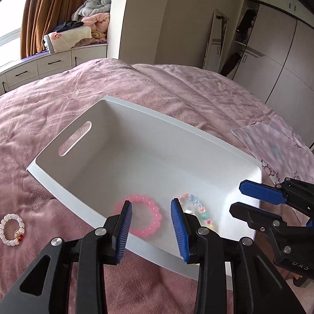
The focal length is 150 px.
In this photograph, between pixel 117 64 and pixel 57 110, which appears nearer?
pixel 57 110

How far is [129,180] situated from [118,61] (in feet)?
1.778

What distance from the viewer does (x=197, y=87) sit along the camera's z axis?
664 millimetres

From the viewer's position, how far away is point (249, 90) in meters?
1.769

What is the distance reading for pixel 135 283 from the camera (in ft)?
0.501

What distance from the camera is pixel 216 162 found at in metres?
0.224

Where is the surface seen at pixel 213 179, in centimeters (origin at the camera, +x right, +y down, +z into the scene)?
(10.2, 3.9, 25.3)

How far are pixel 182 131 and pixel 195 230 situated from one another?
6.25 inches

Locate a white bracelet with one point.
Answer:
[12,229]

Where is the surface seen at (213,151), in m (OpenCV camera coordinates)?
(0.085, -0.010, 0.211)

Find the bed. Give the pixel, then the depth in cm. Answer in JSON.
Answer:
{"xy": [51, 101], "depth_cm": 35.8}

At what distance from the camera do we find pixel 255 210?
10.8cm

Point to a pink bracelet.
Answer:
(148, 219)

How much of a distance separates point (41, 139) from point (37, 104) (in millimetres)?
192

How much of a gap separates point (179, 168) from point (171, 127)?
0.298 ft

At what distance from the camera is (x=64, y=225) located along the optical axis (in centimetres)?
18.0

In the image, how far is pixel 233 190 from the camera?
245 mm

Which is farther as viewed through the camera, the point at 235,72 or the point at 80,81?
the point at 235,72

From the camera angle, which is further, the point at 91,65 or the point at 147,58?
the point at 147,58

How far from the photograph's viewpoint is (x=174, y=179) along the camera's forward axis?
0.888ft
